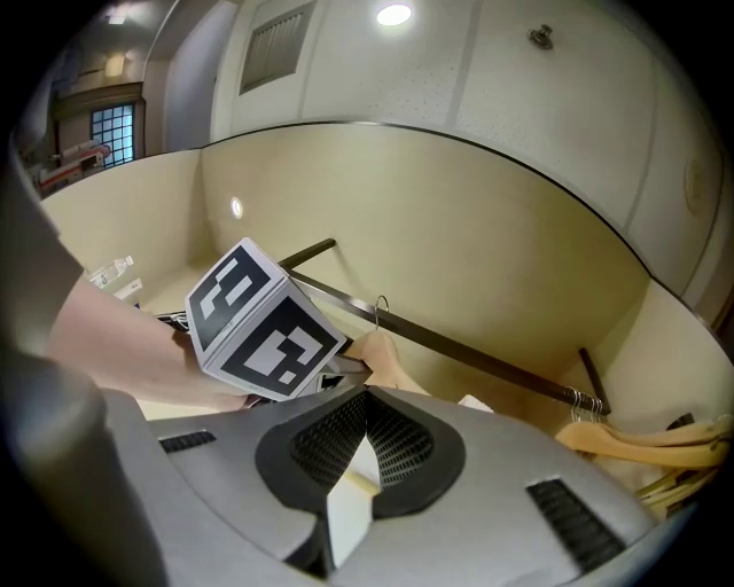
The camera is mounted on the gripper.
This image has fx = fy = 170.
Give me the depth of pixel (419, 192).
31cm
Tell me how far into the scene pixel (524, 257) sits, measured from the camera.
28cm
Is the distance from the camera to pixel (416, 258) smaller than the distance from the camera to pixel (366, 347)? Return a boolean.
False
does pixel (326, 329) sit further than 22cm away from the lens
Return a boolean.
False
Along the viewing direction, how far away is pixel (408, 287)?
43cm
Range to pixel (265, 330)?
8cm
